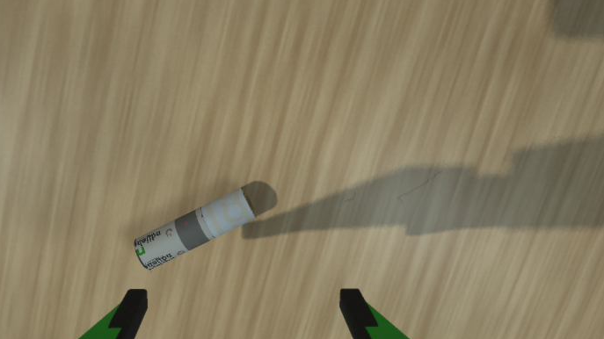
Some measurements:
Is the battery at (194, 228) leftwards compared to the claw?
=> Yes
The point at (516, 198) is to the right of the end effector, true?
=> Yes
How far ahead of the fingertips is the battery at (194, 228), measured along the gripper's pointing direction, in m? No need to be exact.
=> It's 0.03 metres.
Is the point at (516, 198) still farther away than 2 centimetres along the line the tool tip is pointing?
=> Yes
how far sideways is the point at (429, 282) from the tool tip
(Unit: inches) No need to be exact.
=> That's 3 inches right.
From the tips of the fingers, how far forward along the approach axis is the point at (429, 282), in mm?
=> About 51 millimetres, forward only.
